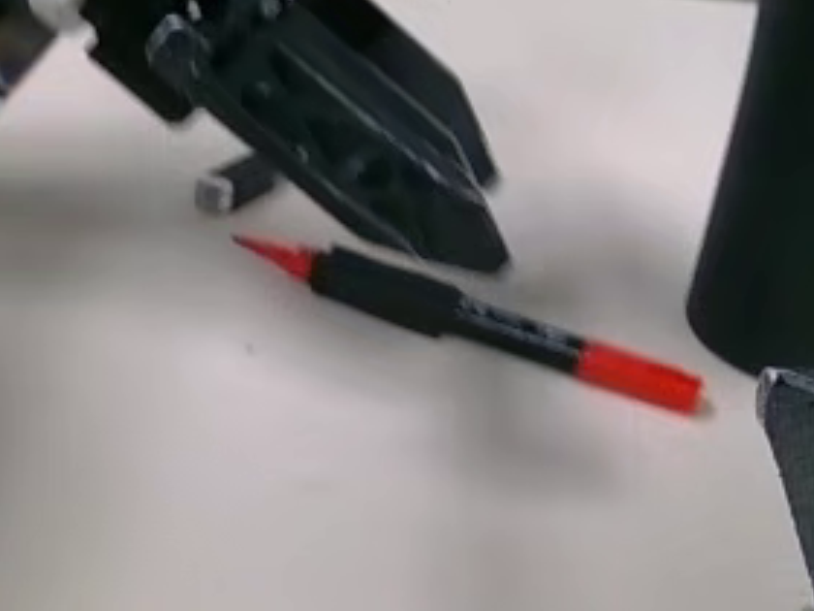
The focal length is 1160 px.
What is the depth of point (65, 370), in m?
0.308
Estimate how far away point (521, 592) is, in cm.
25.1
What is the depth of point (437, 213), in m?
0.247
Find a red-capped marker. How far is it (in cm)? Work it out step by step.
Position in the image: (402, 298)
Edge pixels: (236, 239), (702, 403)
Size in pixels = √((702 - 236)² + (403 - 239)²) = 494 px
Physical size ≈ 14.7 cm
Distance = focal length · physical size / size in pixels = 1160 · 14.7 / 494 = 34.5 cm
